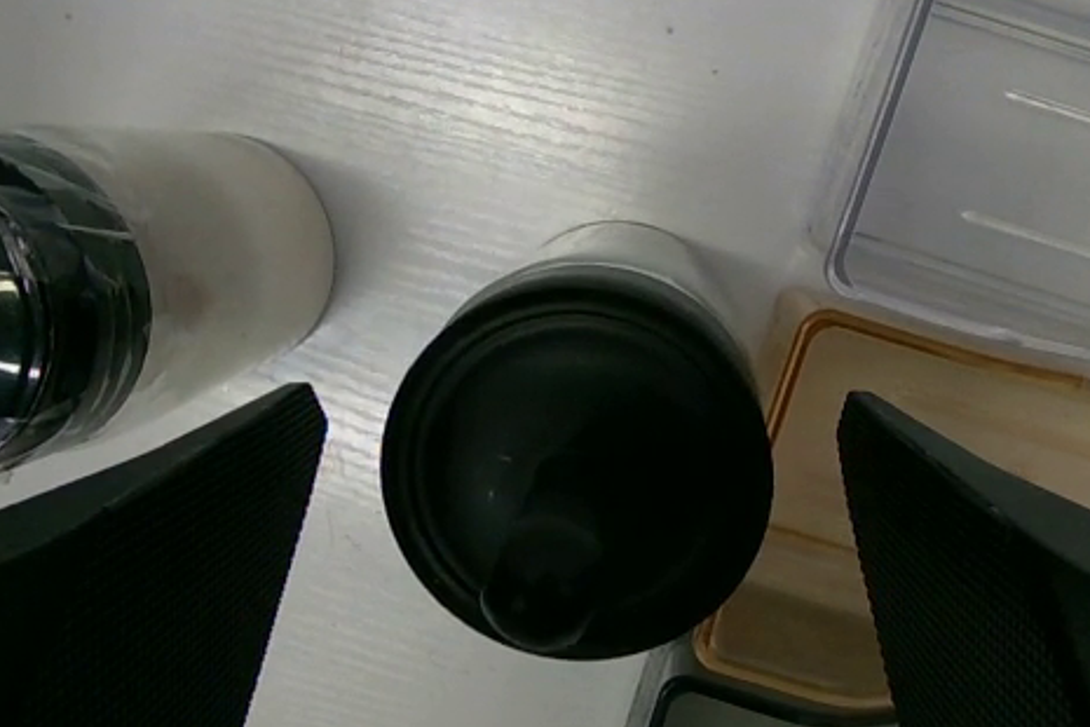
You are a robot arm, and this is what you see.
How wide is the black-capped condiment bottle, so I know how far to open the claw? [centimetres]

6.1

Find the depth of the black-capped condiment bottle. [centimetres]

12.6

